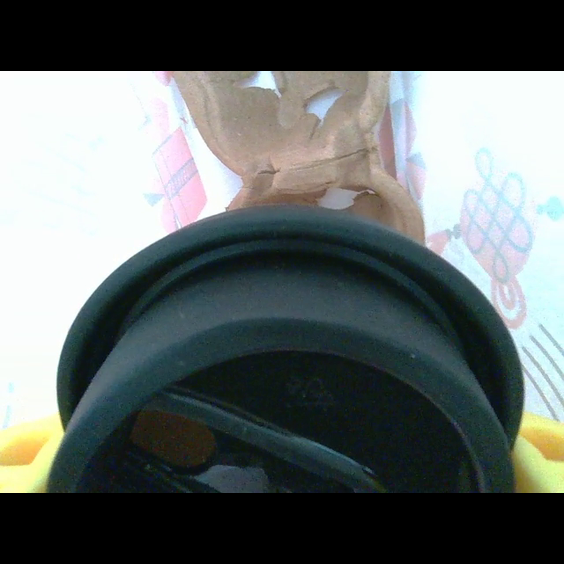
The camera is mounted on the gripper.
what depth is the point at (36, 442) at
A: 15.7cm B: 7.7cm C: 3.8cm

B

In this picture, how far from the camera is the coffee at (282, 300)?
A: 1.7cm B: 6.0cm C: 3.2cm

B

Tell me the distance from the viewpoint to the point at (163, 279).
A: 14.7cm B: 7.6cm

B

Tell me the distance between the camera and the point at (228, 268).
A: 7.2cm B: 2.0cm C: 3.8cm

A

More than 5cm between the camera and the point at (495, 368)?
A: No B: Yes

B

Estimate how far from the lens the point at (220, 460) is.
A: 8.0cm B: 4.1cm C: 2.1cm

A

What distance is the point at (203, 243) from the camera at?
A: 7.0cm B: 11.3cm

A

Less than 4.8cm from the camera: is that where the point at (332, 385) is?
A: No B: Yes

A

